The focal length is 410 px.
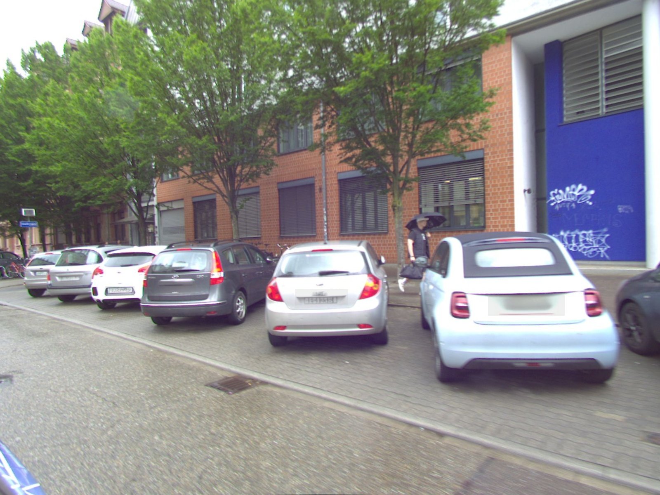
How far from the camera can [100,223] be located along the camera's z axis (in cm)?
3159

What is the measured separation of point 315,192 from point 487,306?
14.1m

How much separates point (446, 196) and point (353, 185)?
13.3ft

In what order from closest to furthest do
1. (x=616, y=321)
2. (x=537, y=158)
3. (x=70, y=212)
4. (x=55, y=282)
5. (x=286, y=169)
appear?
(x=616, y=321)
(x=55, y=282)
(x=537, y=158)
(x=286, y=169)
(x=70, y=212)

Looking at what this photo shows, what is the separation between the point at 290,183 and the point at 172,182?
10.3 m

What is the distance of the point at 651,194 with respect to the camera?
10.7 metres

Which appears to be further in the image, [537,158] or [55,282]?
[537,158]

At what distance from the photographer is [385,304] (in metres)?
5.69

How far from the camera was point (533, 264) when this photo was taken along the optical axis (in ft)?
13.1

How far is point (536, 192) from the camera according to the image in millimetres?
14690

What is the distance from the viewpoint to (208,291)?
6.95 metres

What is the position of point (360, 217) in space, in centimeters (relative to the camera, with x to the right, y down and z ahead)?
(123, -118, 1656)

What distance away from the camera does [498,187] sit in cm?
1289

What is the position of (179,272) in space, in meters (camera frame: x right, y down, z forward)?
(-2.91, 0.47, 7.91)

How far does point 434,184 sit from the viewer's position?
1458 centimetres

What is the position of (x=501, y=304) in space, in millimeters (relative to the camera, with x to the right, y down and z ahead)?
(1631, 524, 3952)

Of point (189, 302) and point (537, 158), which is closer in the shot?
point (189, 302)

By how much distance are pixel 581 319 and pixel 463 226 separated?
1033 centimetres

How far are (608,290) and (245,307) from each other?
5.83 meters

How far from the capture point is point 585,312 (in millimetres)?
3813

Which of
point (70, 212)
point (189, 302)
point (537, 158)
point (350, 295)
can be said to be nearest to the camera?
point (350, 295)

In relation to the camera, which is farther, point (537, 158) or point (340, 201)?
point (340, 201)

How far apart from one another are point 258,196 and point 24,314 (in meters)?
11.5
